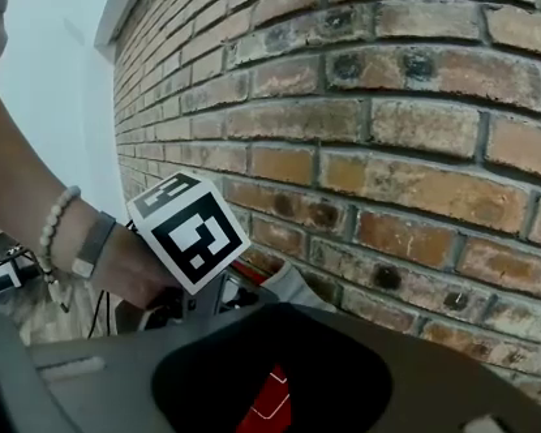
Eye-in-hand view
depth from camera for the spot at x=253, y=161 About 12.2 inches
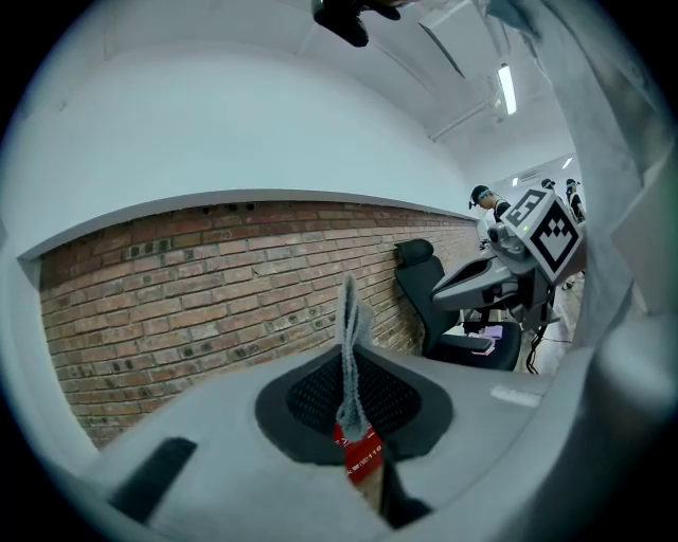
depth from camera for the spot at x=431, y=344 About 32.9 inches
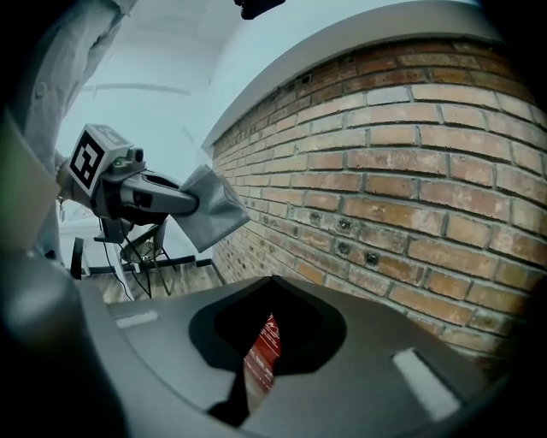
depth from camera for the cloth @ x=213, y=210 About 7.0 inches
